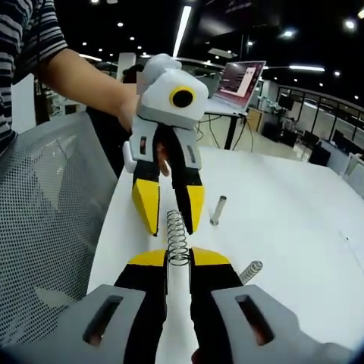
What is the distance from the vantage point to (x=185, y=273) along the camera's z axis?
190mm

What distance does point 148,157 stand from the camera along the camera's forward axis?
155 mm

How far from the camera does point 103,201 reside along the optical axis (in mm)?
284

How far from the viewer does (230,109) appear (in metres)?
0.593

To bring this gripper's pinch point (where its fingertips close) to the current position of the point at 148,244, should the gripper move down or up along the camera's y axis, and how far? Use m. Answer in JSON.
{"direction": "down", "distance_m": 0.033}

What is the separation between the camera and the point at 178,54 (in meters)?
4.556

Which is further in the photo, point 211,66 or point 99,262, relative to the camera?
point 211,66

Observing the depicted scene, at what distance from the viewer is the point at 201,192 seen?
166 mm

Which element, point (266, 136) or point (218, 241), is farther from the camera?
point (266, 136)

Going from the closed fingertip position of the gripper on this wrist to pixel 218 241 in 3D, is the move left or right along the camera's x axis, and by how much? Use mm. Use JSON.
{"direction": "right", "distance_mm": 62}

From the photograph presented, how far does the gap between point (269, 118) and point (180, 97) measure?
217.91 inches

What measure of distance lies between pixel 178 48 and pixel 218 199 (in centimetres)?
619.1

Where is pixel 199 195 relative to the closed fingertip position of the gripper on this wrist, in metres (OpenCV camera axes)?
(0.022, -0.046, 0.037)

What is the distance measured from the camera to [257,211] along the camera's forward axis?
0.319 meters

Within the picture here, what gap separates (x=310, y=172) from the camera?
1.982 ft

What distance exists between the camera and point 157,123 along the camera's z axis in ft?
0.598

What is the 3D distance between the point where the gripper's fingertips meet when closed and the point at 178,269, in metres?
0.089

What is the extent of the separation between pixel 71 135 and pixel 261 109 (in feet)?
18.899

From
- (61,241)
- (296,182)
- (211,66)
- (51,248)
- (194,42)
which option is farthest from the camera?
(211,66)

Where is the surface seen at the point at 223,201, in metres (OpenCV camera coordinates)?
(0.066, 0.032, 0.248)

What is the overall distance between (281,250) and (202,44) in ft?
19.443

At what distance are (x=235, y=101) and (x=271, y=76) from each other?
614.1cm

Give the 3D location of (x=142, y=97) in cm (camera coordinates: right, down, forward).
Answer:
(-4.3, -9.4, 15.6)

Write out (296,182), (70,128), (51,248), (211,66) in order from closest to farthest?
(51,248) < (70,128) < (296,182) < (211,66)

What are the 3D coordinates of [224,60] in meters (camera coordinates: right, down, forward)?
(1.660, -4.461, 4.522)

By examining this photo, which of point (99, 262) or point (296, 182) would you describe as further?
point (296, 182)

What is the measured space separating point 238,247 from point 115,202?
9.26 inches
